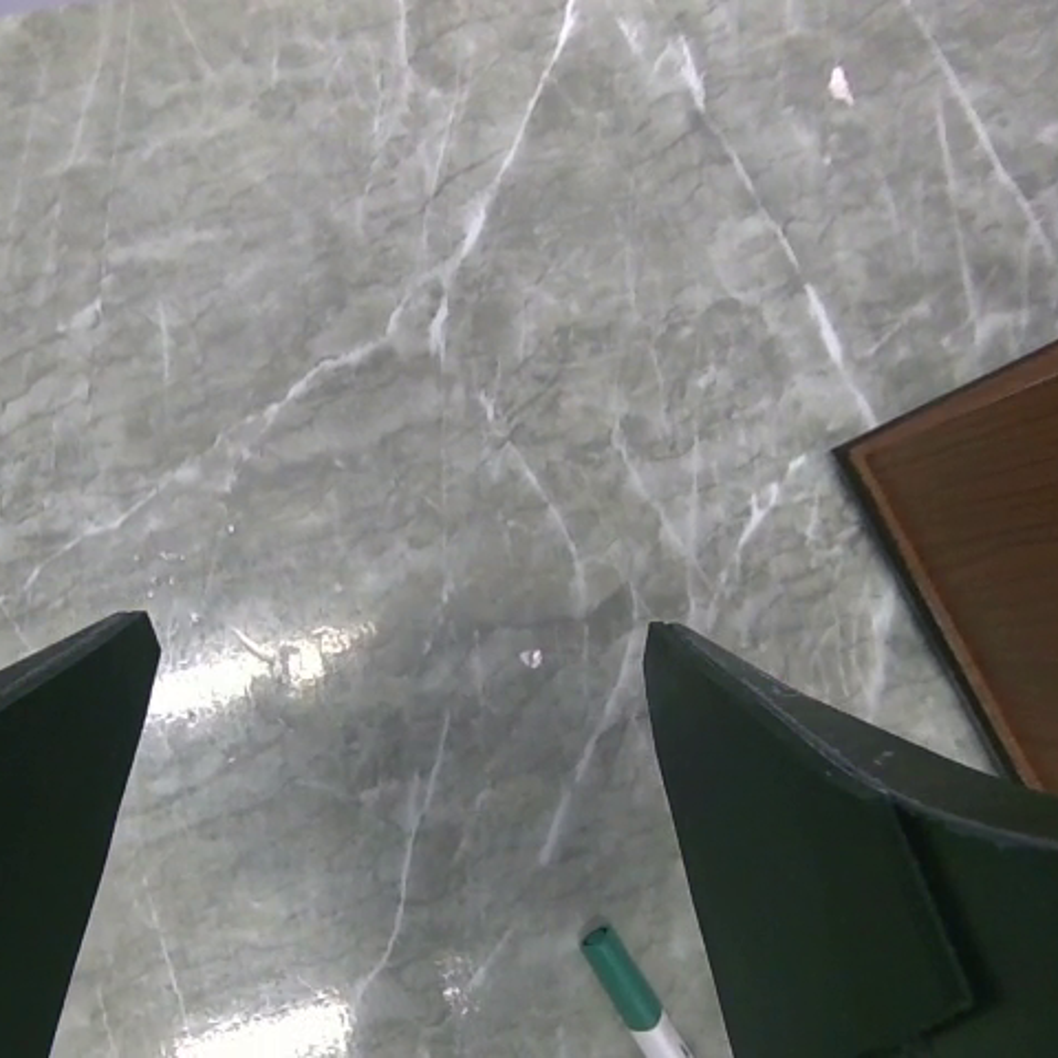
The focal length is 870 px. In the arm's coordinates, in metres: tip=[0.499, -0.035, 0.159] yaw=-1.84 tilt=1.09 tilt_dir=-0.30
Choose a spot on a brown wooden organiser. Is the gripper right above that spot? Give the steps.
Brown wooden organiser: at (999, 494)
Going straight down, the gripper lands at: (384, 673)
Gap right in the image ~ 0.172 m
Gap up in the image ~ 0.050 m
Image right, in the arm's axes = (cos(yaw), sin(yaw)) = (cos(-1.84), sin(-1.84)) = (-0.266, -0.964)
Image up, in the arm's axes = (-sin(yaw), cos(yaw)) = (0.964, -0.266)
Move = gap right * image right + gap up * image up = 0.172 * (-0.266, -0.964) + 0.050 * (0.964, -0.266) = (0.002, -0.179) m
Goal = tip + move = (0.499, -0.035) + (0.002, -0.179) = (0.501, -0.214) m
Length of the move = sqrt(0.002**2 + (-0.179)**2) = 0.179 m
Lined up (within 0.02 m)? 0.179 >= 0.02, so no
